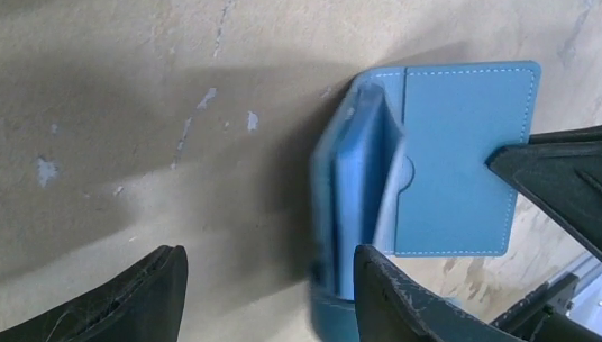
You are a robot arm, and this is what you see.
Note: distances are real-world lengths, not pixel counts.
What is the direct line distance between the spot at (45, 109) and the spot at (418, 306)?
Roughly 10.7 cm
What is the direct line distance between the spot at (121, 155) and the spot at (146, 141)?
Roughly 0.9 cm
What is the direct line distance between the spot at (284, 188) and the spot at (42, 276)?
Roughly 9.4 cm
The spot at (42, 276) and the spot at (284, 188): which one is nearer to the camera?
The spot at (42, 276)
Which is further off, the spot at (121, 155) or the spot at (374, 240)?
The spot at (374, 240)
